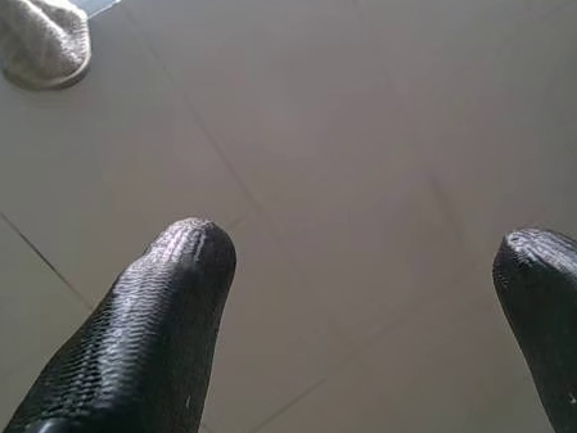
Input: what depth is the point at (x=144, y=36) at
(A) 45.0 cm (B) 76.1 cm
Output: (A)
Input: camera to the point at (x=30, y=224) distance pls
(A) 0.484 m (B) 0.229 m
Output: (A)
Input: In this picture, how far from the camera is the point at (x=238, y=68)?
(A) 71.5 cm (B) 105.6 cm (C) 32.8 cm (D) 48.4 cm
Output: (D)
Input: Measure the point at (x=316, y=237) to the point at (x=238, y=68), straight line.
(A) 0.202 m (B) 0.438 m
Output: (A)
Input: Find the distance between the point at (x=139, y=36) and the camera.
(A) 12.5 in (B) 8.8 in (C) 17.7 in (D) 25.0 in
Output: (C)
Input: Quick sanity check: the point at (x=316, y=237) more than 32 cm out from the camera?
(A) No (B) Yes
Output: (B)
